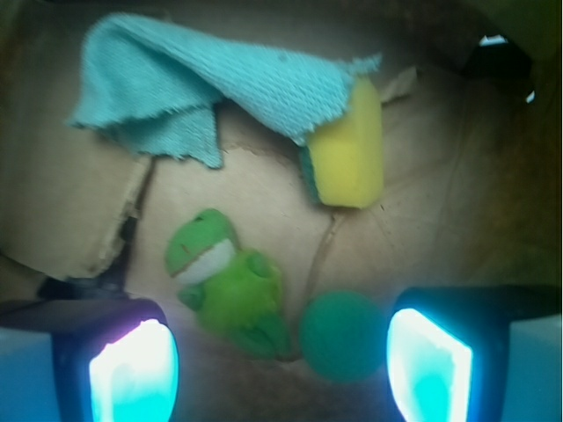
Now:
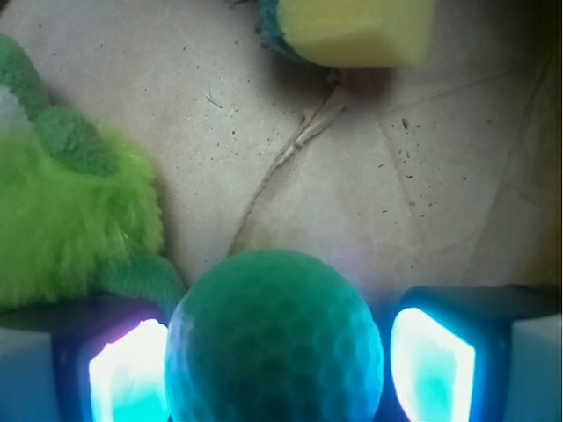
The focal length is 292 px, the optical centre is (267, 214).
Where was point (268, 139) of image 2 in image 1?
[316, 228]
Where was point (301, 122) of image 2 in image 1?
[331, 219]
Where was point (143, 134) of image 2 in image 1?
[254, 237]
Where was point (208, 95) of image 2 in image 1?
[282, 213]
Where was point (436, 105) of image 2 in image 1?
[397, 195]
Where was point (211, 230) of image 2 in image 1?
[296, 276]
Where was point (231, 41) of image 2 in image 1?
[288, 184]
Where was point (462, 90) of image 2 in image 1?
[410, 184]
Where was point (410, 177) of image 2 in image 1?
[389, 232]
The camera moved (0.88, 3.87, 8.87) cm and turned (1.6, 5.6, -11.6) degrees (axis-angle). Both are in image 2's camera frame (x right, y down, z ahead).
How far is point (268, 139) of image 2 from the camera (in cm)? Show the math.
Match in image 1: (316, 228)
Lens distortion: small
Corrected for the turn = (316, 228) rotated by (-1.6, -5.6, 11.6) degrees = (283, 243)
Parallax in y = 243 − 139 = 104 px
Pixels from centre = 243 − 214 = 29 px
Depth = (focal length × move down − pixels from centre × move ahead) / parallax = (292 × 3.87 − 29 × 8.87) / 104 = (1130.04 − 257.23) / 104 = 872.81 / 104 = 8.4 cm
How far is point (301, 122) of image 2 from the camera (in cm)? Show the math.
Match in image 1: (331, 219)
Lens distortion: small
Corrected for the turn = (331, 219) rotated by (-1.6, -5.6, 11.6) degrees = (299, 237)
Parallax in y = 237 − 122 = 115 px
Pixels from centre = 237 − 214 = 23 px
Depth = (focal length × move down − pixels from centre × move ahead) / parallax = (292 × 3.87 − 23 × 8.87) / 115 = (1130.04 − 204.01) / 115 = 926.03 / 115 = 8.1 cm
